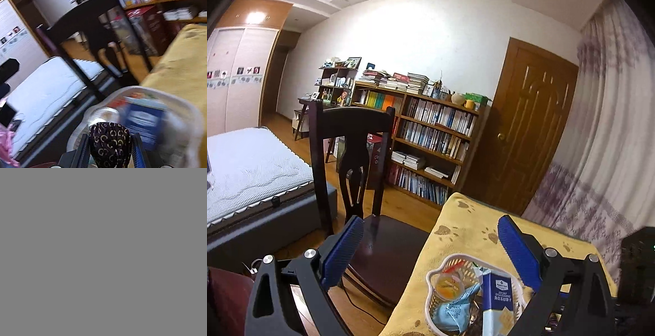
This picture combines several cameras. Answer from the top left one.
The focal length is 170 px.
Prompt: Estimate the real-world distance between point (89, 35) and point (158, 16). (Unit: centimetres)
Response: About 136.4cm, straight-line.

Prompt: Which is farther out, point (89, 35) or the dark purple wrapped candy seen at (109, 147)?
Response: The farther one is point (89, 35).

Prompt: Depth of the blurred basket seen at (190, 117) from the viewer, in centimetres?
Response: About 20.1cm from the camera.

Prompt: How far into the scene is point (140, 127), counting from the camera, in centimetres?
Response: Its depth is about 18.7cm.

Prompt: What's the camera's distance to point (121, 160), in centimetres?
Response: Depth: 10.1cm.

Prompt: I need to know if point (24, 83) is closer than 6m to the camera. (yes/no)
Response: Yes

